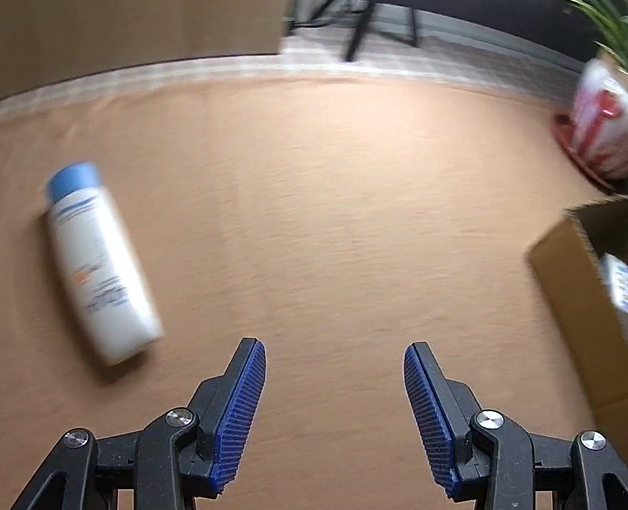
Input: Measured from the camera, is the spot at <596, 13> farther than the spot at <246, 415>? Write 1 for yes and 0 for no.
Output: 1
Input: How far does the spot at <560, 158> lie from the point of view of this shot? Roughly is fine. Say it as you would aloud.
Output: Thirty-eight centimetres.
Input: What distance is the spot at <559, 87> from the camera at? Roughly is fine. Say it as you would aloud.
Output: Fifty-two centimetres.
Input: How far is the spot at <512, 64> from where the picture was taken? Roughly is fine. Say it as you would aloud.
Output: Fifty-one centimetres.
